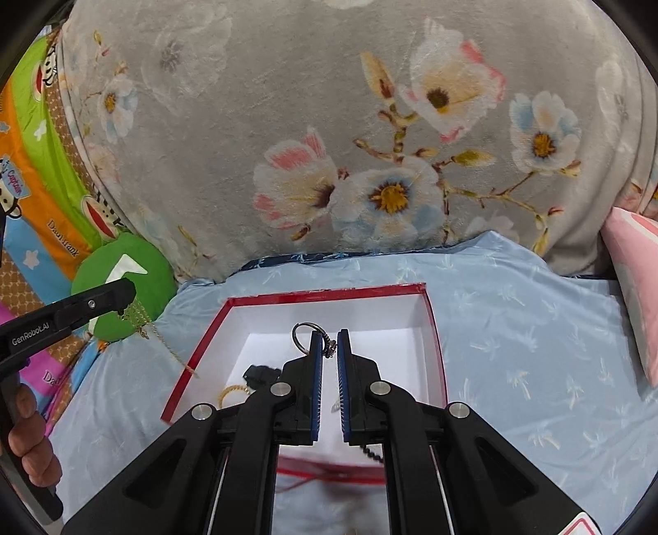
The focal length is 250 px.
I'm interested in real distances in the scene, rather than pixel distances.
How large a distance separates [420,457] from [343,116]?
406mm

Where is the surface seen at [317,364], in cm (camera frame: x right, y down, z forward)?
(-0.5, 3.4, 9.6)

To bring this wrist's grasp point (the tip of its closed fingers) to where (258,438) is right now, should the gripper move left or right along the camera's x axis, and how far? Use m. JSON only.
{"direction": "left", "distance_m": 0.021}

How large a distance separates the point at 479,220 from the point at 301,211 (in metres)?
0.350

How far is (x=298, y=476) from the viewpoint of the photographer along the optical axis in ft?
0.778

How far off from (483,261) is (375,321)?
24.0cm

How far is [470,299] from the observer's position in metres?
0.387

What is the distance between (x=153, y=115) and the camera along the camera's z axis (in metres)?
0.333

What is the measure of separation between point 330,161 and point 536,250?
0.440 m

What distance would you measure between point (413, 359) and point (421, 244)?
25.2 cm

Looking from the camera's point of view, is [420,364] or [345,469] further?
[420,364]

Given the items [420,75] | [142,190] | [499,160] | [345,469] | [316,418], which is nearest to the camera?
[316,418]

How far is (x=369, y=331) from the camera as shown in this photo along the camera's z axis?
412 mm

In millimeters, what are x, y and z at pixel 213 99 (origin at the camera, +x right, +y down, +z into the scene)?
(-195, -296, 316)

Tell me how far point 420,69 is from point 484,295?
0.378m

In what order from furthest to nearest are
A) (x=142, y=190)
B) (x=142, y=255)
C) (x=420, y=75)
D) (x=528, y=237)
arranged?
(x=142, y=255), (x=142, y=190), (x=528, y=237), (x=420, y=75)

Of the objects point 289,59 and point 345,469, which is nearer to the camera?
point 345,469

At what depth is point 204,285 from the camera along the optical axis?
627 millimetres

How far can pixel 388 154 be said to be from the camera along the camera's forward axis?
14.61 inches

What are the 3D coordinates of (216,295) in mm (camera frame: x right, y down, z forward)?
(-280, 46, 581)

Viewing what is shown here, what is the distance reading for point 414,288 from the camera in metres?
0.351

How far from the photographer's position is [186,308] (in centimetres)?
57.4

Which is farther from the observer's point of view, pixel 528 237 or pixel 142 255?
pixel 142 255

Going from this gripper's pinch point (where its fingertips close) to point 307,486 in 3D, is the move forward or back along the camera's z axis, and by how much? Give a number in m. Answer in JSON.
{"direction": "forward", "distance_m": 0.096}

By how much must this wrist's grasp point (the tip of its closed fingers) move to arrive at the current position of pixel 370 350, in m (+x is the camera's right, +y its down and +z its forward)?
(0.060, 0.077, 0.252)

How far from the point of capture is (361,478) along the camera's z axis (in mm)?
212

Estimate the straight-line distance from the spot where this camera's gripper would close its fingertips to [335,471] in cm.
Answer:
16.0
